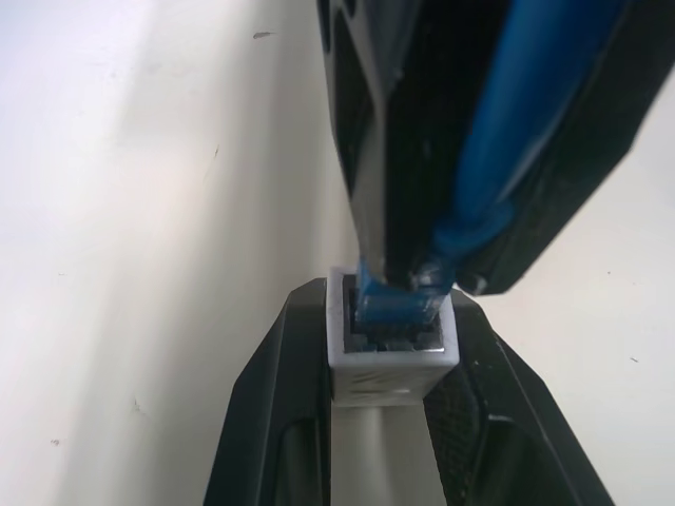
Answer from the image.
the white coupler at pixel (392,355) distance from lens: 7 centimetres
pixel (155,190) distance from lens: 12 centimetres
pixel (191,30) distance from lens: 15 centimetres
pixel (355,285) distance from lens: 7 centimetres
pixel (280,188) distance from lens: 12 centimetres
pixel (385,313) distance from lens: 6 centimetres
